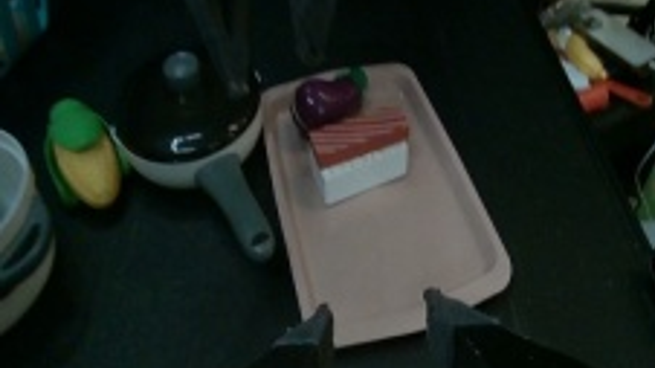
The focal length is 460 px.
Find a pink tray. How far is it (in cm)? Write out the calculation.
Position in the image: (372, 256)
Opposite edges: (281, 223), (468, 181)
Span in pixels = sqrt((468 - 281)^2 + (223 - 181)^2) = 192 px
Physical span: about 14.3 cm
Distance from the camera = focal length * physical span / span in pixels = 460 * 14.3 / 192 = 34.3 cm
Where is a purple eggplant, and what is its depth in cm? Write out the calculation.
Position in the image: (317, 102)
Opposite edges: (294, 110), (365, 85)
Span in pixels = sqrt((365 - 294)^2 + (110 - 85)^2) = 75 px
Physical span: about 6.5 cm
Distance from the camera = focal length * physical span / span in pixels = 460 * 6.5 / 75 = 39.9 cm
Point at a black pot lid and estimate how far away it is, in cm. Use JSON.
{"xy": [175, 105], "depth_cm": 33.4}
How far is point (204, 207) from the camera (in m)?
0.34
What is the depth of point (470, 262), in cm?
31.9
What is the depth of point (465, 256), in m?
0.32
